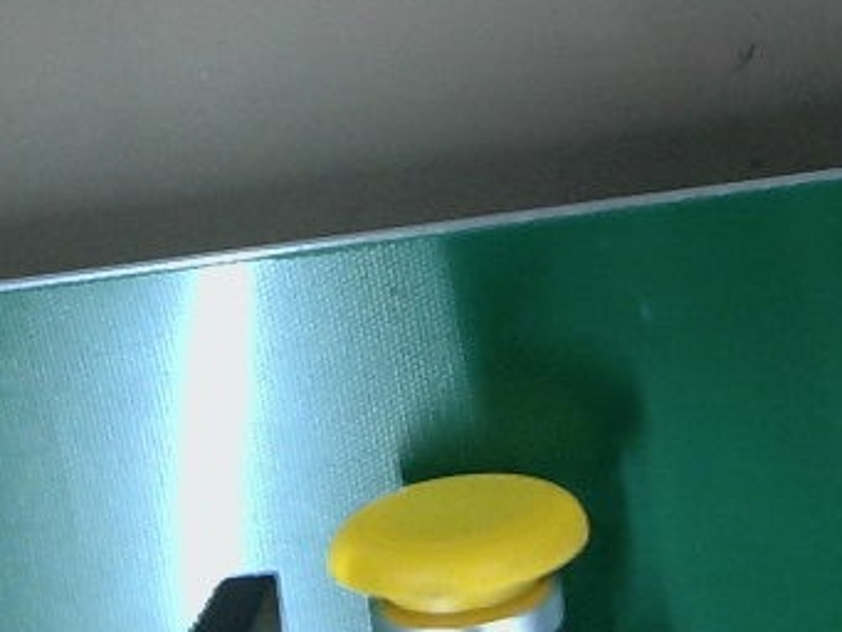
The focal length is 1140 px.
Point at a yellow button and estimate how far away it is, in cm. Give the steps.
Position in the image: (465, 541)
Edge pixels: (332, 544), (583, 544)
Size in pixels = 583 - 332 = 251 px
Actual size ≈ 3.8 cm
Distance = focal length · actual size / size in pixels = 1140 · 3.8 / 251 = 17.3 cm
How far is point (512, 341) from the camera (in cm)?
18.9
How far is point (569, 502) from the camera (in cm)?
18.0
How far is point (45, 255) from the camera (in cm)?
27.0
